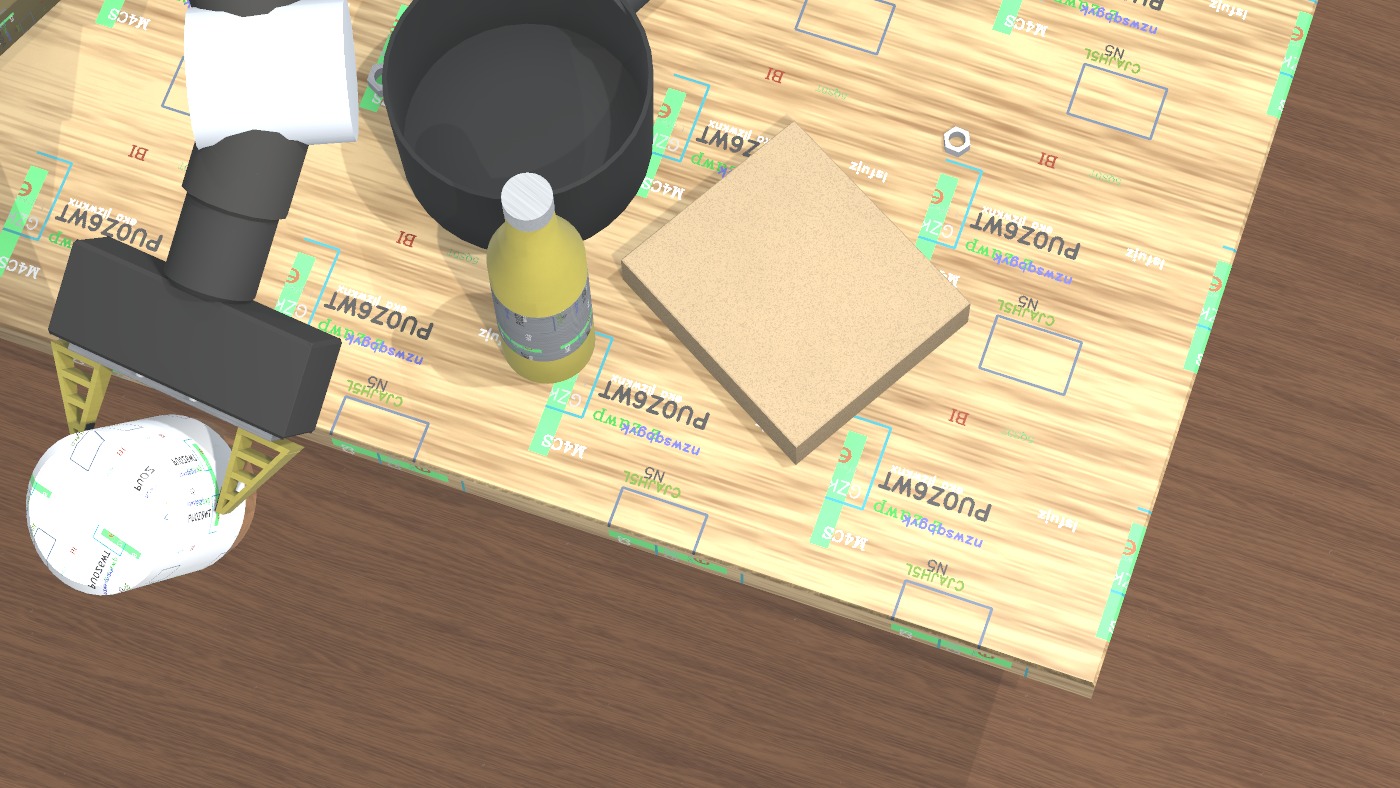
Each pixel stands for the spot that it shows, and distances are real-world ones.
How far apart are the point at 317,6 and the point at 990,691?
54.20 inches

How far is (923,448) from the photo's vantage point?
2327mm

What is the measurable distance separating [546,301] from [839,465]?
23.2 centimetres

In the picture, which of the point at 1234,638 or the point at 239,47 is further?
the point at 1234,638

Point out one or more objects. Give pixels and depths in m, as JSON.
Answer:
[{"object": "nut", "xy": [959, 134], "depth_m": 2.396}, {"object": "pot", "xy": [521, 107], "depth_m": 2.408}]

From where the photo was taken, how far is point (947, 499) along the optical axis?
2.316 metres

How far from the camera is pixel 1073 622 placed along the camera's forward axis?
7.503 feet

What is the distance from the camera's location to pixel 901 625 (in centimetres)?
229.4

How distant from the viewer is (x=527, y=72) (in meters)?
2.416

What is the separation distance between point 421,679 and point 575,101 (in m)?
0.869

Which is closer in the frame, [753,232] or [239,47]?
[239,47]

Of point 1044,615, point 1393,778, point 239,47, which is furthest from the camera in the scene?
point 1393,778

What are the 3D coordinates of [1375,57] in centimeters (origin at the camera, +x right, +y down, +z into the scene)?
(60.7, -30.3, 333.2)

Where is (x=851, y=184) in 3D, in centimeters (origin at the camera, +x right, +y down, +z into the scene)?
(9.6, -13.3, 235.2)

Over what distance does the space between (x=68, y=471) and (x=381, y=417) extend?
1.374 ft

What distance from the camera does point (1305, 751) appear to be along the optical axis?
3113 mm

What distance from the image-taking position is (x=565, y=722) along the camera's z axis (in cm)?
313.1

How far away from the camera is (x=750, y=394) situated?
90.73 inches
